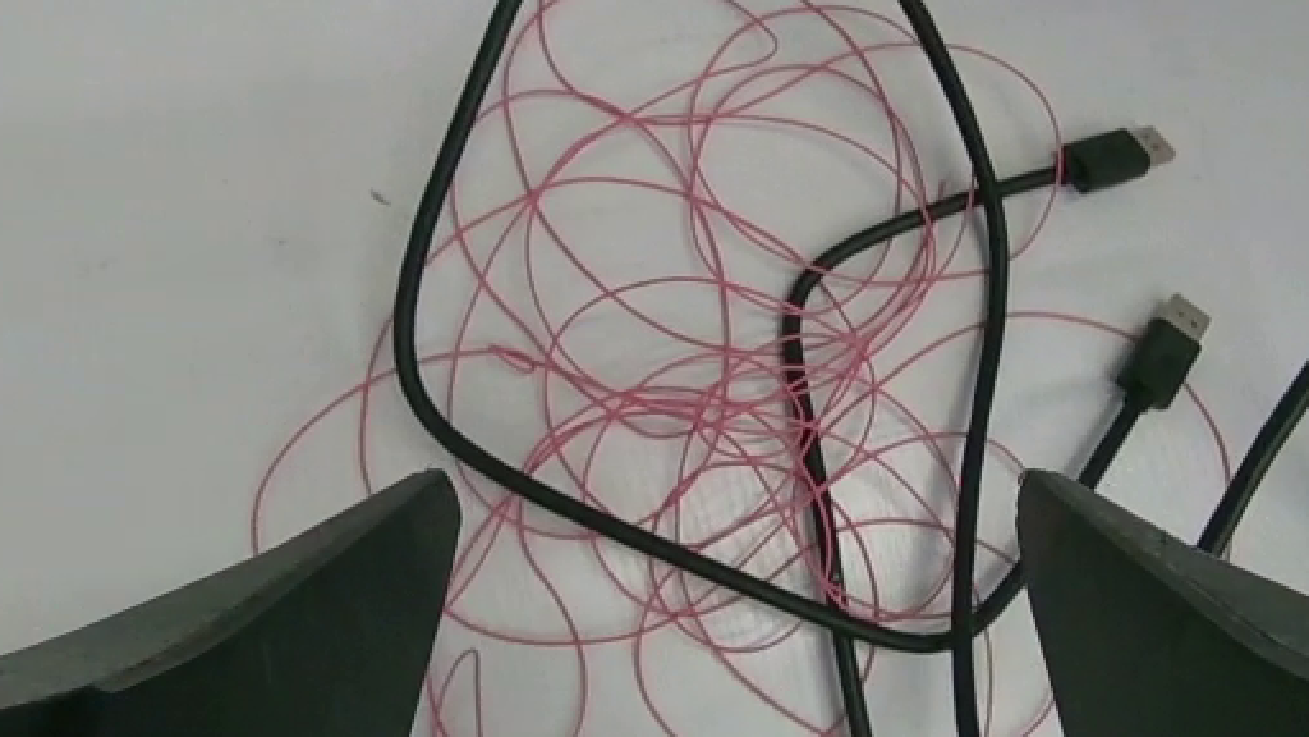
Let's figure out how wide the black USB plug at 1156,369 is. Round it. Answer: ~2 cm
